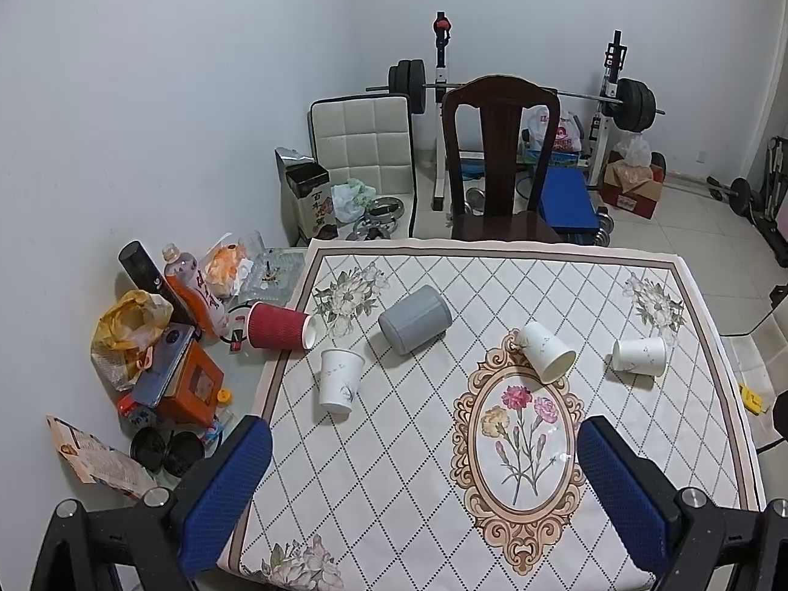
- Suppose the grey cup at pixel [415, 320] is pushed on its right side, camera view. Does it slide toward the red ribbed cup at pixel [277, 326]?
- yes
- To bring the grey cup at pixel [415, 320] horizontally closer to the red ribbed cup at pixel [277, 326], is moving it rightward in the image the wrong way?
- yes
